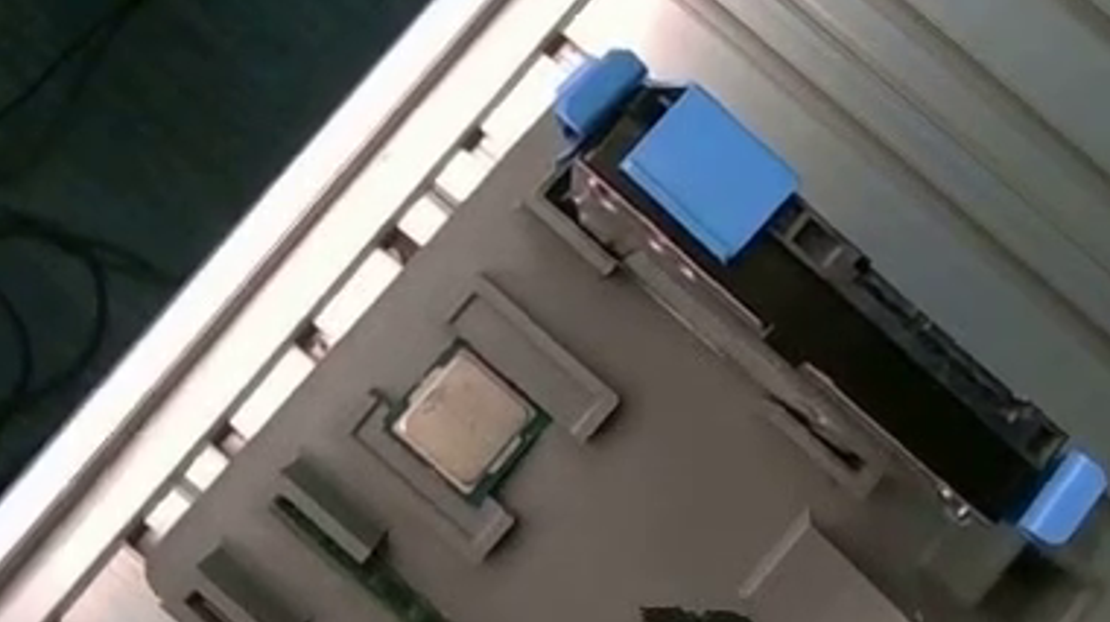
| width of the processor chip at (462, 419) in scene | 3.5 centimeters |
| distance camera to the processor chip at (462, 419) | 34.2 centimeters |
